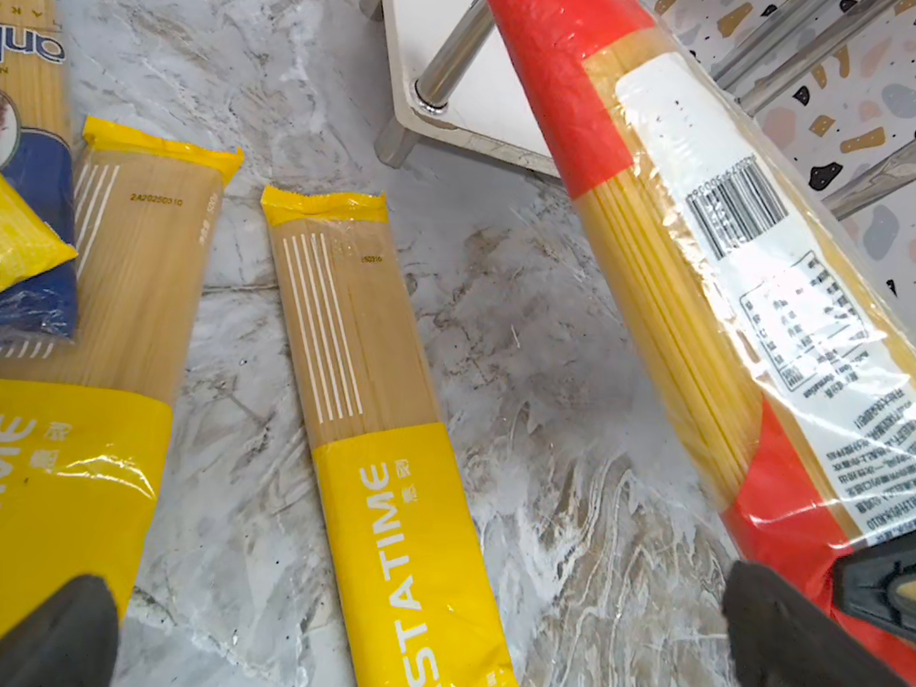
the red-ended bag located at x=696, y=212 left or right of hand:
right
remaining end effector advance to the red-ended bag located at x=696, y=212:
11.1 centimeters
